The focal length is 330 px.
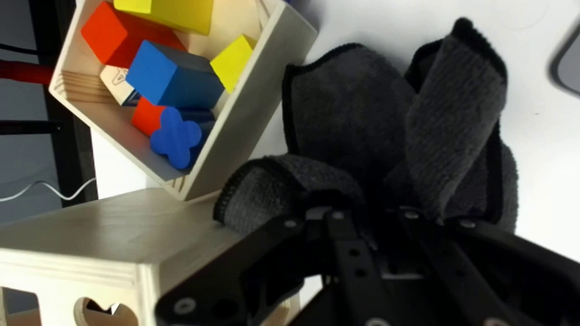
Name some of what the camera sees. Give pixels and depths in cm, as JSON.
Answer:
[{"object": "towel", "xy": [353, 109], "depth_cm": 19.8}]

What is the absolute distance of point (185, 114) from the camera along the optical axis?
0.752 feet

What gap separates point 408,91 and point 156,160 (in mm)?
170

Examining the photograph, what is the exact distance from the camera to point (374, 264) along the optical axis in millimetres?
92

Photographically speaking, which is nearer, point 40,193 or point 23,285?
point 23,285

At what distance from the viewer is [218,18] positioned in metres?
0.25

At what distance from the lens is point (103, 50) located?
216 mm

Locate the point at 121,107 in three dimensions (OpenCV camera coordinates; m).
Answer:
(-0.135, -0.044, 0.264)

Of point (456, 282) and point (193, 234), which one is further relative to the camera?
point (193, 234)

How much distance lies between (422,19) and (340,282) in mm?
178

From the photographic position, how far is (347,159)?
20.2 centimetres

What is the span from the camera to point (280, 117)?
0.24m

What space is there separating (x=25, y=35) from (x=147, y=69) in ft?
5.23

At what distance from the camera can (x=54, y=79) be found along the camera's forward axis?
0.770ft

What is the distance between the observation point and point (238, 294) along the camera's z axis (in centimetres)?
8.9

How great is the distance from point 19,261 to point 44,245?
1.2 centimetres

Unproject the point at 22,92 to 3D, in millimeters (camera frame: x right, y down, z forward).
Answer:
(-1090, -291, 1348)

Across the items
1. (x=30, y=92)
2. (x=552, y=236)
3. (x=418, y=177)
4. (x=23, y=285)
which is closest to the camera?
(x=418, y=177)
